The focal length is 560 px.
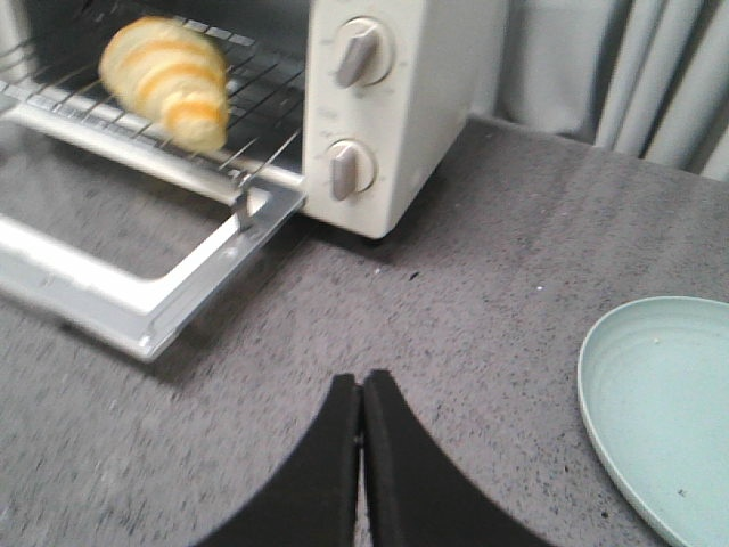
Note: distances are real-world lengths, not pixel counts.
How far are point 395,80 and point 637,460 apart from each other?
0.247 meters

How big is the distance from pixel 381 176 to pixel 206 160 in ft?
0.485

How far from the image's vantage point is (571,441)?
1.031 feet

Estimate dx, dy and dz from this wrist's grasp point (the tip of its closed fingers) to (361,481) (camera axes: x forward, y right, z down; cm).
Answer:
(7.1, -0.3, 4.2)

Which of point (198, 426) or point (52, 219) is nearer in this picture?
point (198, 426)

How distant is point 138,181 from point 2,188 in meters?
0.097

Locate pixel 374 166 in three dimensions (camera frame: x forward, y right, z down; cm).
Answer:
(35.5, 0.3, -6.0)

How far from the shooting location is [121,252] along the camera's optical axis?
1.297ft

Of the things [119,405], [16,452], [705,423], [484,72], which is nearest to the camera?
[16,452]

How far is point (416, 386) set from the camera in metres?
0.332

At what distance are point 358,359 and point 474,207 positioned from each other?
20.2 cm

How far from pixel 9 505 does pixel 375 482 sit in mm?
253

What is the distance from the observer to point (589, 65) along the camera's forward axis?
57.9cm

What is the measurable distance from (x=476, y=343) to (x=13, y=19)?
42.8cm

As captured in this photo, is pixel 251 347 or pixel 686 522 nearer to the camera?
pixel 686 522

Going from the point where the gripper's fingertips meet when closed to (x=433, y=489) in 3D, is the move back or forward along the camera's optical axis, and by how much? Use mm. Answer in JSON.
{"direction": "back", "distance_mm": 45}

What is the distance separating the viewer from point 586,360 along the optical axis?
1.096 ft

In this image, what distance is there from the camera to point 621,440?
0.313m

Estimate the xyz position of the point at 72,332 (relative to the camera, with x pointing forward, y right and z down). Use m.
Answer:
(0.340, -0.179, 0.043)

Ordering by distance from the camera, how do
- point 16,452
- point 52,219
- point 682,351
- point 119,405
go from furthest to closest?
point 52,219 > point 682,351 > point 119,405 > point 16,452

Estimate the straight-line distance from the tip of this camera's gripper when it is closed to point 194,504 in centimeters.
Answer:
19.0

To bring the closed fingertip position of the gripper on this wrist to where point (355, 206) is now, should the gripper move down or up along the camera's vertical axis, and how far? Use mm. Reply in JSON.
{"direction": "up", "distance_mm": 69}

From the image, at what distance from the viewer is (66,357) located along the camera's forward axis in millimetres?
325

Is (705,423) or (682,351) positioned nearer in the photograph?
(705,423)

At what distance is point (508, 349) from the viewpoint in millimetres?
362

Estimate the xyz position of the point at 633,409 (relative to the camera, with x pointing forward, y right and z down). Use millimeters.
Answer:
(330, 155, 87)

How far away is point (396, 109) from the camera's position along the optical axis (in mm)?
326
